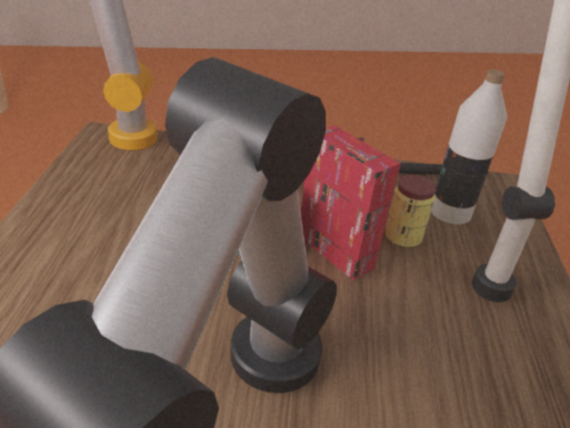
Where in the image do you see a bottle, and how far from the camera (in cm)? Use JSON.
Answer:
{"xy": [470, 152], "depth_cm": 104.4}

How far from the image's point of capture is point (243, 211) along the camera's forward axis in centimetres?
43.3

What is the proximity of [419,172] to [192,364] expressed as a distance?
73.2 cm

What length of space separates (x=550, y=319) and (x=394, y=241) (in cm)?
29.9

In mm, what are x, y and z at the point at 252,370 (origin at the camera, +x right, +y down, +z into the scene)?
(-45, 216, 753)

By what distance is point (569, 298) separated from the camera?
0.985 meters

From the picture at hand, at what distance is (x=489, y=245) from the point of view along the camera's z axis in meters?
1.090

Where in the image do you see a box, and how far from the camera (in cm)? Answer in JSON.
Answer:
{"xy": [348, 201], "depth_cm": 91.3}

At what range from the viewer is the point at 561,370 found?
2.783 feet

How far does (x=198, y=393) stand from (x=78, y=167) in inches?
38.16

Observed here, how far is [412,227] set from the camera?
1.028 meters

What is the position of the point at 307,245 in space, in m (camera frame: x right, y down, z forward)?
(0.043, 0.060, 1.039)

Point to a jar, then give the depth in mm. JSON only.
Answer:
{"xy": [410, 210], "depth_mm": 1007}

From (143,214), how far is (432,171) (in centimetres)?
66.4

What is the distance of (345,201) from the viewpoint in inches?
36.19

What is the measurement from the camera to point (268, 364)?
764mm

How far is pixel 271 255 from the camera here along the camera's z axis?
1.985ft

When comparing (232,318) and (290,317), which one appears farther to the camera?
(232,318)

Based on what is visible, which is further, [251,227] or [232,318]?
[232,318]

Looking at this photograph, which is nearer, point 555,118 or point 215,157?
point 215,157
